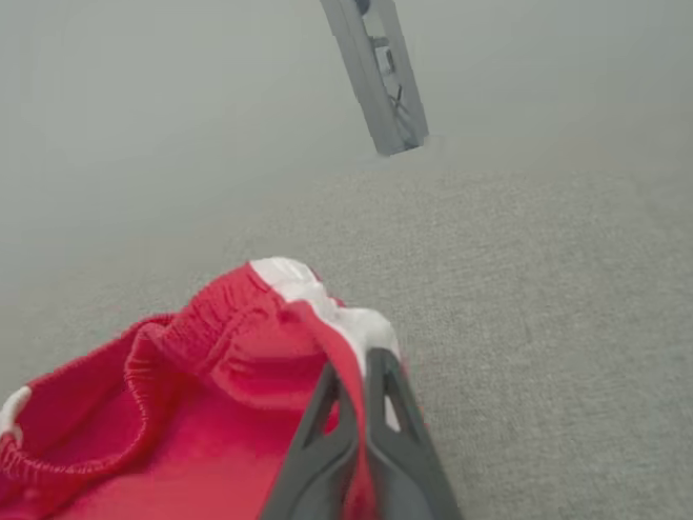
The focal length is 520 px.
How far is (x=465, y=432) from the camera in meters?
0.167

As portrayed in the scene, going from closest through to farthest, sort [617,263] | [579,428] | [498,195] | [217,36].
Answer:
[579,428], [617,263], [498,195], [217,36]

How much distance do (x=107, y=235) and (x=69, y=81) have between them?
215mm

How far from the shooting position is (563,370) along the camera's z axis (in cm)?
17.4

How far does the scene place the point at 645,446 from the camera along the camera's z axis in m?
0.144

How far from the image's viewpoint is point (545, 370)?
0.579ft

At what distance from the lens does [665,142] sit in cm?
26.6

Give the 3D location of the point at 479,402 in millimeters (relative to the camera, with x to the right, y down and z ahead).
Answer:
(46, 50, 175)

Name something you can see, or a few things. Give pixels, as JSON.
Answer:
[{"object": "red garment", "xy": [126, 491]}]

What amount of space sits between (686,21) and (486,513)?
635 mm

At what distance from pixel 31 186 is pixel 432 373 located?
0.729 meters

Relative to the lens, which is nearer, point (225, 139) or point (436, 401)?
point (436, 401)

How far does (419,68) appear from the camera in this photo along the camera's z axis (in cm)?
63.6

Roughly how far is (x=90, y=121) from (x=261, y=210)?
0.416 metres

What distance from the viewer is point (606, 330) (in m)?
0.181

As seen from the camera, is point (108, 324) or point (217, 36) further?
point (217, 36)

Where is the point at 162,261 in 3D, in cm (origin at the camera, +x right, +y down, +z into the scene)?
(-13.1, 0.2, 37.2)

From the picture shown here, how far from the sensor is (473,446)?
16.2 cm
